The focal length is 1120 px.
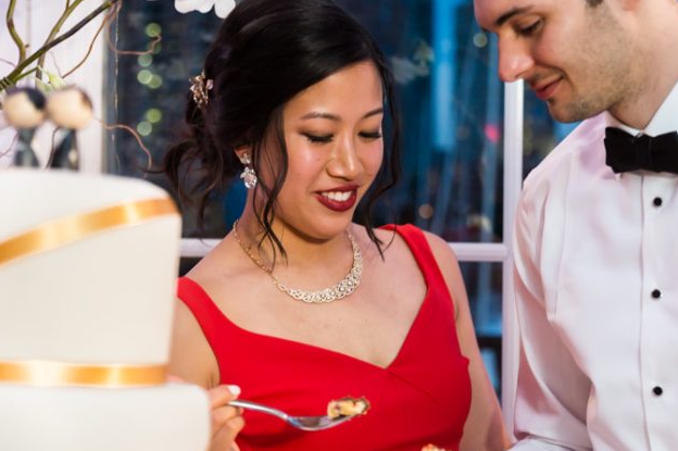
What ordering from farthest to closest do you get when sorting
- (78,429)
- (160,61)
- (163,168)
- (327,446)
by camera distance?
(160,61) → (163,168) → (327,446) → (78,429)

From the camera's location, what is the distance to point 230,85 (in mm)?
2165

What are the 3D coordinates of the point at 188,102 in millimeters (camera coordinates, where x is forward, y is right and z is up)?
(2330, -308, 252)

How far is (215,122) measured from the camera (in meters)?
2.21

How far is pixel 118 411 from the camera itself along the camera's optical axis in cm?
94

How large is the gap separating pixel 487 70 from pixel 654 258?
120 cm

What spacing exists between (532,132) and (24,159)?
1843 millimetres

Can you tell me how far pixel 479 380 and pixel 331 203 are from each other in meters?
0.51

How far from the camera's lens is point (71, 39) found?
8.58 ft

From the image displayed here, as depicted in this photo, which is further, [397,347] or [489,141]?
[489,141]

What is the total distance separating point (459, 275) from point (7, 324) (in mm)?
1554

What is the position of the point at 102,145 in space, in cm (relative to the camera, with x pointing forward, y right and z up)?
(279, -58, 20)

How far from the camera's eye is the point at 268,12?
7.04ft

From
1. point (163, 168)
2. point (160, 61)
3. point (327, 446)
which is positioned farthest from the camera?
point (160, 61)

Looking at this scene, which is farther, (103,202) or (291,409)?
(291,409)

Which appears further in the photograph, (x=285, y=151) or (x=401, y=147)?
(x=401, y=147)

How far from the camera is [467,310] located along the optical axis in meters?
2.36

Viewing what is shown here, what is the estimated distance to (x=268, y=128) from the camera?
2.12 meters

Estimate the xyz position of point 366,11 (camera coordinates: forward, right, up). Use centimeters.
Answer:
(281, 7, 54)

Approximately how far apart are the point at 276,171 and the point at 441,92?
2.63 ft

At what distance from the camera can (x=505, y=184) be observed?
2.69 meters

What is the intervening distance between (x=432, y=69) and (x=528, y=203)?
958mm

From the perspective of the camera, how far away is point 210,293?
2.10m
